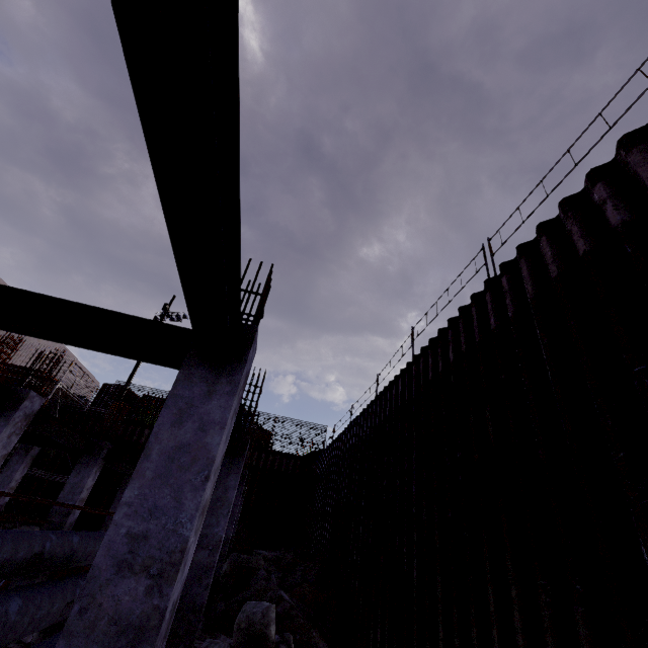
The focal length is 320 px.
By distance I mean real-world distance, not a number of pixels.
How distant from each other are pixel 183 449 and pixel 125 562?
83 centimetres

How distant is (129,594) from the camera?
228cm

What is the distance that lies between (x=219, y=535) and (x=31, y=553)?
3.03 m

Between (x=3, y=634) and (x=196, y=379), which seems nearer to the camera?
(x=196, y=379)

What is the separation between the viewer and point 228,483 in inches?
281

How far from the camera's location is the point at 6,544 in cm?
486

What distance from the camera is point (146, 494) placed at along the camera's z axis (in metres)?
2.62

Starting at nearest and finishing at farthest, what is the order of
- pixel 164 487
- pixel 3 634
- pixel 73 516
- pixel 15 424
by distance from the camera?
pixel 164 487, pixel 3 634, pixel 15 424, pixel 73 516

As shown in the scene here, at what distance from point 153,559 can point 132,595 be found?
8.8 inches

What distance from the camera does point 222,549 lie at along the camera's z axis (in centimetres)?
1049

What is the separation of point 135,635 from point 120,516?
0.75m

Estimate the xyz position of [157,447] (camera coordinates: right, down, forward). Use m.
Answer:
(-1.45, 1.07, 2.81)

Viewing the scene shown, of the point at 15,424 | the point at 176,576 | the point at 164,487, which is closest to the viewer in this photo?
the point at 176,576

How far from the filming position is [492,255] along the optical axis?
23.9ft

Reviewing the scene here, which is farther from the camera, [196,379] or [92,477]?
[92,477]

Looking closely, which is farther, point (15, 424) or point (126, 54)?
point (15, 424)

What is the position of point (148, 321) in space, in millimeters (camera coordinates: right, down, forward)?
(-1955, -28, 3605)

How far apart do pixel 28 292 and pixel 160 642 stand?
3.50 meters

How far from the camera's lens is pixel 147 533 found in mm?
2486

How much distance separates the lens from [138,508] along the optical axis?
8.38 feet

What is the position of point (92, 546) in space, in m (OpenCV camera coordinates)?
(-5.42, 5.20, 7.59)

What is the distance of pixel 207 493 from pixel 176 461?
0.40 metres

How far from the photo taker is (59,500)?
33.8 ft
